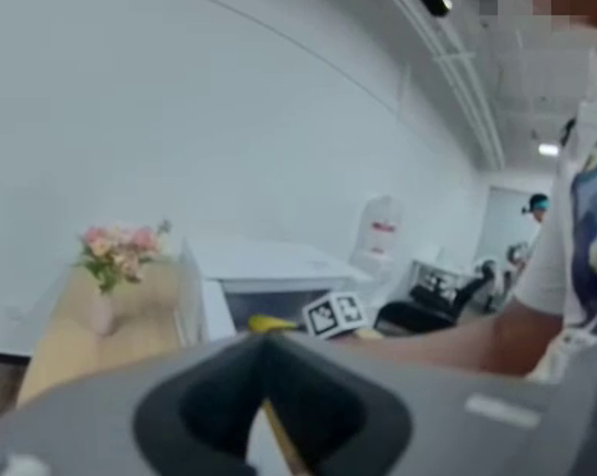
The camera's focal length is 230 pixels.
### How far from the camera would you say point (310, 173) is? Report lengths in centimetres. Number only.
151.6

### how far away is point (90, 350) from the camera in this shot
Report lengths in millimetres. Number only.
360

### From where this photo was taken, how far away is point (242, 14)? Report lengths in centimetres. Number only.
93.7

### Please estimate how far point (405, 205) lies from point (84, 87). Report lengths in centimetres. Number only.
276.4

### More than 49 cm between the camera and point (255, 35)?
Yes

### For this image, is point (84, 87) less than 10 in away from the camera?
No

